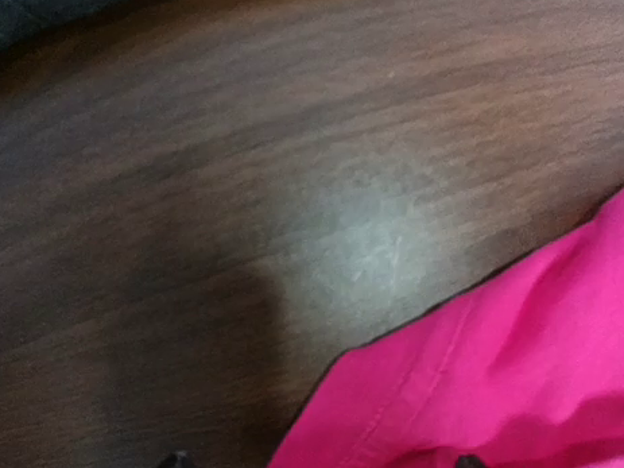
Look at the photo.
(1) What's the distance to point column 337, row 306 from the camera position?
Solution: The camera is 12.3 centimeters from point column 337, row 306.
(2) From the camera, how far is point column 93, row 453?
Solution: Depth: 11.5 centimeters.
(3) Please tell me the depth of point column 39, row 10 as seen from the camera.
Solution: About 11.2 centimeters from the camera.
